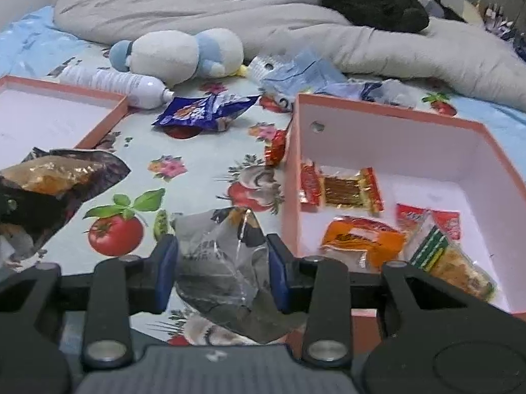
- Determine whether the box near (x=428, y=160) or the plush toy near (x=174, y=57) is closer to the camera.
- The box
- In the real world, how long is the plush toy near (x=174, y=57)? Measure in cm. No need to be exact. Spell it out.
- Twenty-six centimetres
